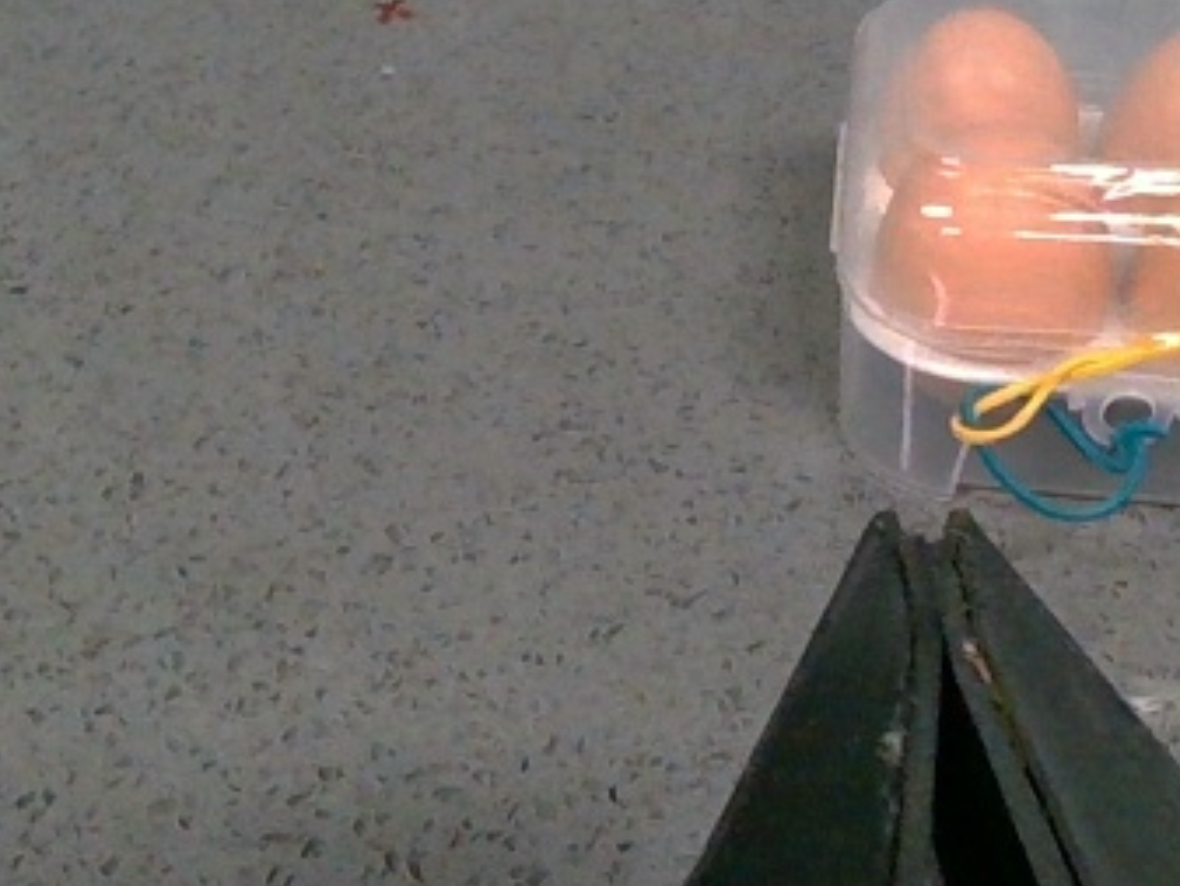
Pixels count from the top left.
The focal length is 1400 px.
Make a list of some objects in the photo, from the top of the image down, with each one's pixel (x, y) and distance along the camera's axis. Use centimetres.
1. brown egg: [982, 82]; 27.2 cm
2. brown egg: [978, 260]; 23.2 cm

